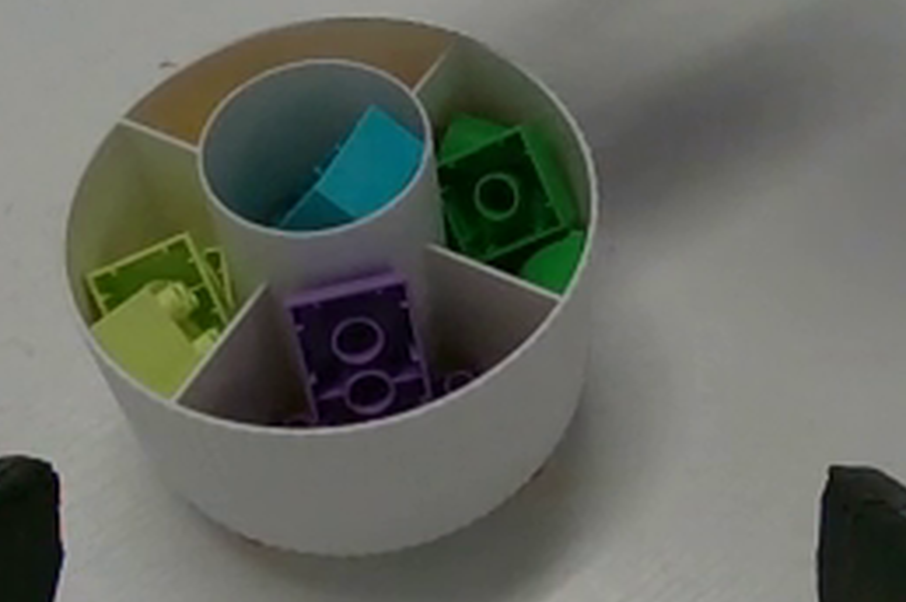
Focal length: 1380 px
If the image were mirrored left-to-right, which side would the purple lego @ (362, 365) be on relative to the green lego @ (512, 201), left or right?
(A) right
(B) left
A
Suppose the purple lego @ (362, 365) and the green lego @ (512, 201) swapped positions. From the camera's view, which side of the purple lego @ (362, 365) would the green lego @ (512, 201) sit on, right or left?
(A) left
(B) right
A
